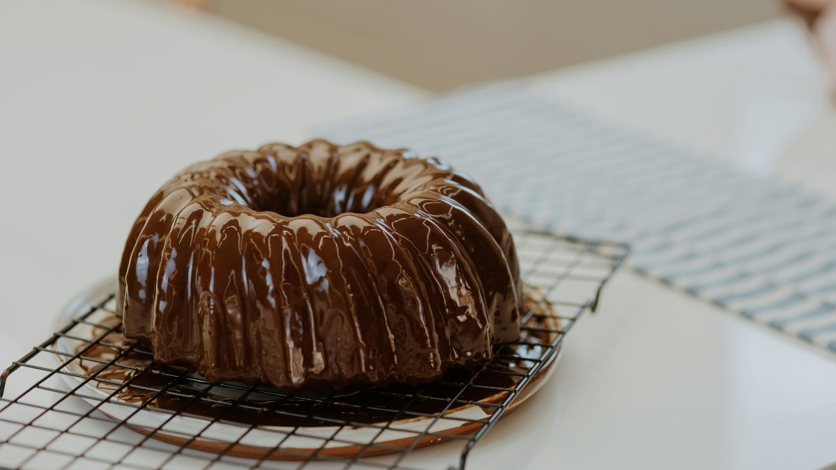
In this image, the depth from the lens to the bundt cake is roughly 0.78 m.
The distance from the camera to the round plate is 0.80 m.
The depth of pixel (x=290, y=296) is 0.77 m.
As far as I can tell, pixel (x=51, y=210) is 1.17 m from the camera.
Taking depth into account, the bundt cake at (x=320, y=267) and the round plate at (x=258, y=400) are 0.08 m apart.
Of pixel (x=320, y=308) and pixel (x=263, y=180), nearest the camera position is pixel (x=320, y=308).
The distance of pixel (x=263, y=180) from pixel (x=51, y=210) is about 0.34 m.
